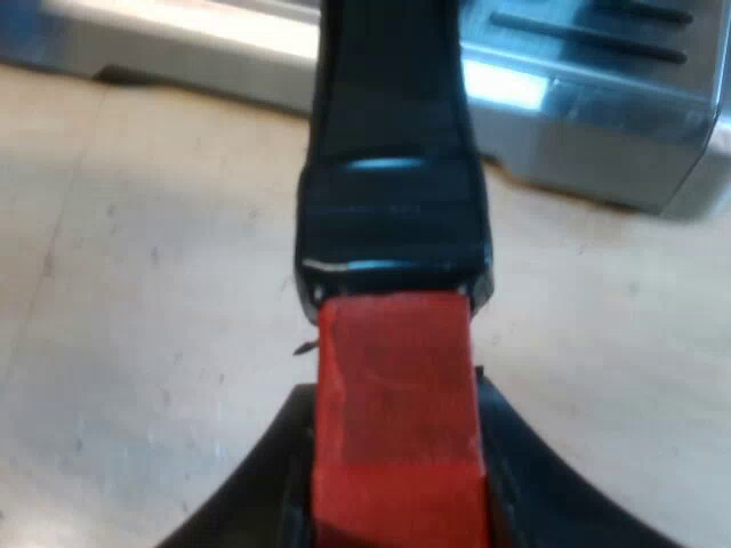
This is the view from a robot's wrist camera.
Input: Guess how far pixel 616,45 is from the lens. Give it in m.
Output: 0.238 m.
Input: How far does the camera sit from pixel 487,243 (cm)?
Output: 9.1 cm.
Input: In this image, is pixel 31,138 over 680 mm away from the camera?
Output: No.
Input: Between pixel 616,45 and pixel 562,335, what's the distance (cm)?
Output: 10.5 cm.
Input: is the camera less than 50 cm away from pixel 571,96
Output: Yes.
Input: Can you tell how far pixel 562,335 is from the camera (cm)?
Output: 26.8 cm.
